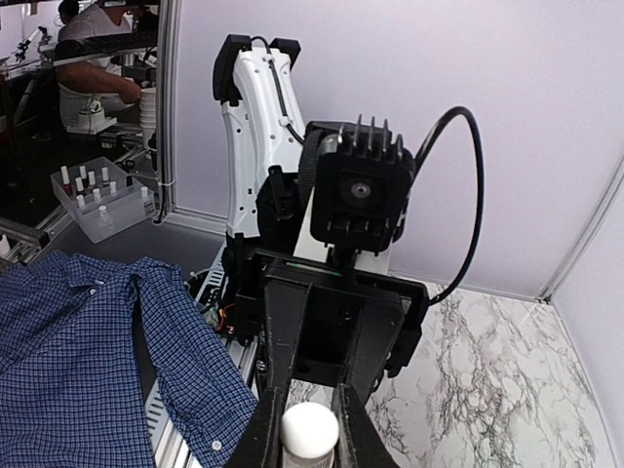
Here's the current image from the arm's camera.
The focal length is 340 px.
farther from viewpoint the surface at 385,305 vs the surface at 83,334	surface at 83,334
viewer distance to the surface at 191,84 (m)	0.604
farther item, the surface at 494,184 vs the surface at 23,100	surface at 23,100
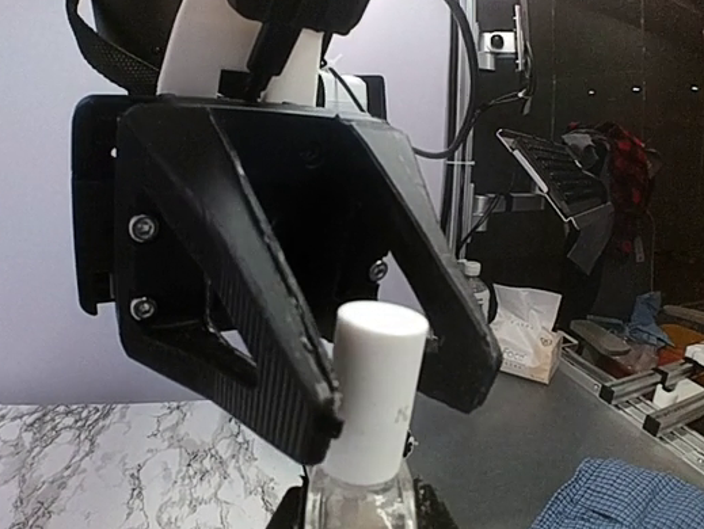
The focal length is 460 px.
farther from viewpoint the surface at 585,96 vs the surface at 208,314	surface at 585,96
viewer distance to the surface at 566,3 (m)	2.271
farther item, the surface at 611,16 vs the surface at 526,244	surface at 611,16
